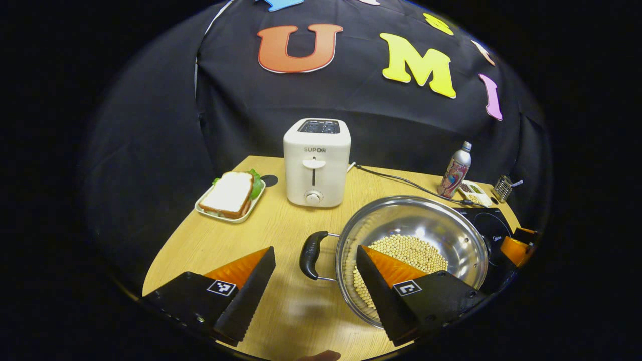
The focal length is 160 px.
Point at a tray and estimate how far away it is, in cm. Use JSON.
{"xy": [253, 202], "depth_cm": 30.7}
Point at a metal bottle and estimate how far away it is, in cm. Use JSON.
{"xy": [449, 183], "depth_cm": 35.1}
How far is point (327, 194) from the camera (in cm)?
30.1
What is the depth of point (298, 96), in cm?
46.7
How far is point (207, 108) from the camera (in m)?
0.438
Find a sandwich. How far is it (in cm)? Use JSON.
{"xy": [226, 202], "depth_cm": 26.7}
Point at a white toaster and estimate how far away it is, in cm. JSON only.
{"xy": [317, 137], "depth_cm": 26.2}
